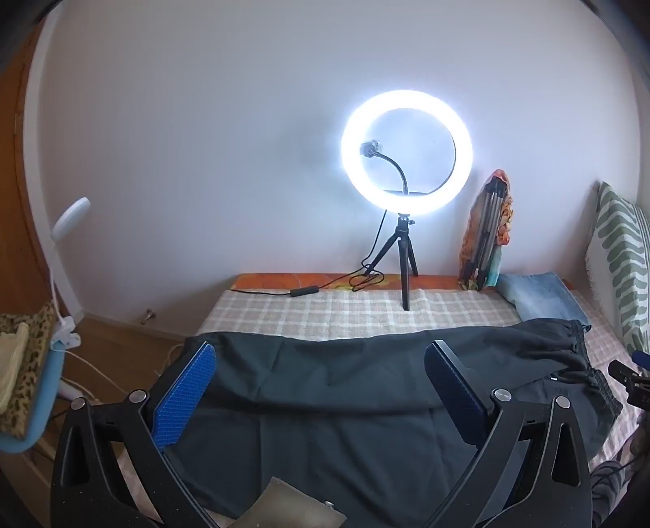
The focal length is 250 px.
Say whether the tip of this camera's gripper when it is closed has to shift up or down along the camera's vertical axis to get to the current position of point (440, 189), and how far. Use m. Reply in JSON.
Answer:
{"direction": "up", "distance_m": 0.190}

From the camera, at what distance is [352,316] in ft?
1.749

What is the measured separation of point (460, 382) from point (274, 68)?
0.616 metres

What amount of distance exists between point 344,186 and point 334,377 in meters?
0.408

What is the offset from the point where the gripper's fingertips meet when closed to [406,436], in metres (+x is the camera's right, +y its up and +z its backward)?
(0.118, -0.196, -0.146)

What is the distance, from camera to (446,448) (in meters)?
0.249

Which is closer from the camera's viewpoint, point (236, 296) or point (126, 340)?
point (236, 296)

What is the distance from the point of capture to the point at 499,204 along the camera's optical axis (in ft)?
1.452

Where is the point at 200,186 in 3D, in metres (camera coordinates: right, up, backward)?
(-0.316, 0.217, -0.575)

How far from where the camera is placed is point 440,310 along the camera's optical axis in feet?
1.711

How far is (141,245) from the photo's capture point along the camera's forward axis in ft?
2.232

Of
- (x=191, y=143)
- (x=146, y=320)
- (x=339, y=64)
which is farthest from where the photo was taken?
(x=146, y=320)

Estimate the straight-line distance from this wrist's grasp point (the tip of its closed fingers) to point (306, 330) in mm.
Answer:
380

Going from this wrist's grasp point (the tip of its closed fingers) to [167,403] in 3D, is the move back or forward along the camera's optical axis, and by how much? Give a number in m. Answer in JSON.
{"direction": "back", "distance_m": 0.066}

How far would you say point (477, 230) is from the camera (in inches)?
20.49

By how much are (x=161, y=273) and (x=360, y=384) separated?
741 mm

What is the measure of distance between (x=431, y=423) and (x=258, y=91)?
0.712m

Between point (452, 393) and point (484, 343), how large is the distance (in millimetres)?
429

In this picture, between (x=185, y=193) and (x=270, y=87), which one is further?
(x=185, y=193)

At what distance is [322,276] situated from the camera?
0.669 m

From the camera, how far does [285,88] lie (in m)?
0.442

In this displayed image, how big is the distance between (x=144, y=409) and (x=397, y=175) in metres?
0.549

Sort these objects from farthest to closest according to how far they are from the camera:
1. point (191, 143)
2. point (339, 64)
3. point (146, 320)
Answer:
point (146, 320)
point (191, 143)
point (339, 64)

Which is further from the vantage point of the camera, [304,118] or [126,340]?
[126,340]

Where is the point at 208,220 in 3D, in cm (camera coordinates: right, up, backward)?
(-30.8, 13.4, -62.3)

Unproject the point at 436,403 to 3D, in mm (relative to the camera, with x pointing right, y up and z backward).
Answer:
(178, -208, -318)

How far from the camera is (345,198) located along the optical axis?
56.9 centimetres
